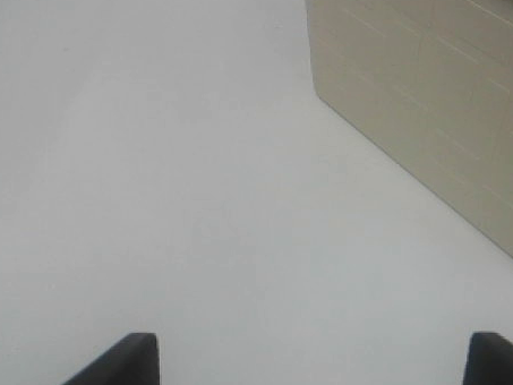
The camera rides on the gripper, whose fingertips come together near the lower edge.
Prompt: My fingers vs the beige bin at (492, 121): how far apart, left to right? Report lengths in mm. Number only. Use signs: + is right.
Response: 122

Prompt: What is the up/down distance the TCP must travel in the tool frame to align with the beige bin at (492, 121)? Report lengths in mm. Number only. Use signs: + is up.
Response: 4

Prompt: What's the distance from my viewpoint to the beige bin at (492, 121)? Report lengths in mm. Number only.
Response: 367

